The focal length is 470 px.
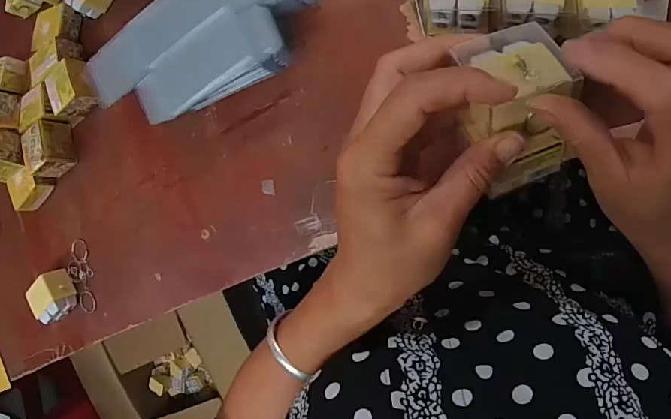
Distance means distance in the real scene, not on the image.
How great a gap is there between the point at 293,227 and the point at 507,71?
0.800 feet

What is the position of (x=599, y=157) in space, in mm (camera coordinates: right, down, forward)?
(122, -27, 192)

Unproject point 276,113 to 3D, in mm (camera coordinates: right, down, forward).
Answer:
(-54, -83, 403)

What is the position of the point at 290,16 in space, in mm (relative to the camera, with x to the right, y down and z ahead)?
(-48, -171, 393)

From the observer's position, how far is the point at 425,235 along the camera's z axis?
0.22 meters

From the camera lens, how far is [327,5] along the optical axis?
0.39 meters

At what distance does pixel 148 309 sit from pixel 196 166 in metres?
0.15

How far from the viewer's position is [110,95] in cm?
38.5

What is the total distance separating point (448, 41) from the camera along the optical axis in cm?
22.6

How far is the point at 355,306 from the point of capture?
25.4 cm

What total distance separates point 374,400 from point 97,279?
361mm

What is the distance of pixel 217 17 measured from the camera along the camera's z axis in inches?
13.70

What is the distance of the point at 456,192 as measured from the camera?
0.21 meters

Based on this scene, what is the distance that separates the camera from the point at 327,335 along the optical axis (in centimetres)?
27.3

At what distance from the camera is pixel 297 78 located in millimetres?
399
